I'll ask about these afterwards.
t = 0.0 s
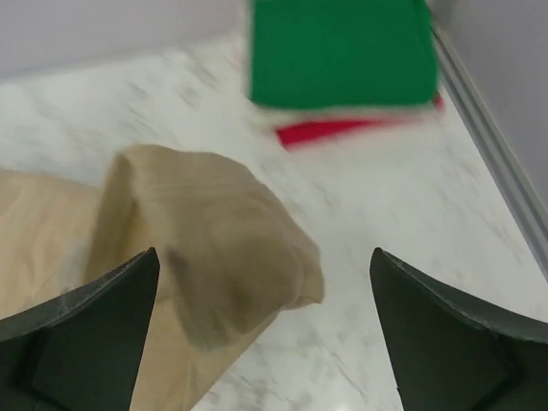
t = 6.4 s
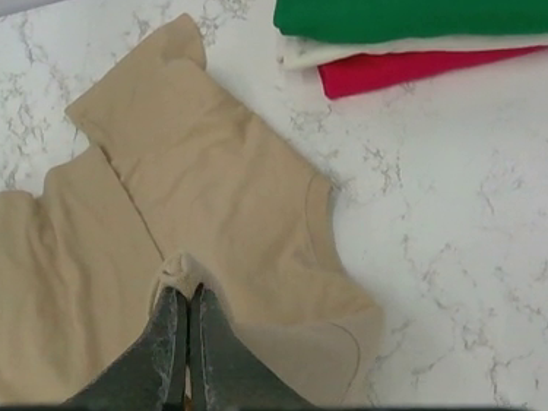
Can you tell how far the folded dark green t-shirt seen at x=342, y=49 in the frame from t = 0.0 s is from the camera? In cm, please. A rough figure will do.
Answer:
approximately 47 centimeters
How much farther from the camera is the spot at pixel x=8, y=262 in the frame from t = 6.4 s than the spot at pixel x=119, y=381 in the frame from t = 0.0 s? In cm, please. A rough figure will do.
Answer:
39 centimeters
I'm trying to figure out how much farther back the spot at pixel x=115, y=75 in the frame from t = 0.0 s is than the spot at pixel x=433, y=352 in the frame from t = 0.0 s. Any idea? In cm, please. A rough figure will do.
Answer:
approximately 51 centimeters
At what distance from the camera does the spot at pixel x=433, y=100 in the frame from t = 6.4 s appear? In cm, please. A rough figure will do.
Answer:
approximately 53 centimeters
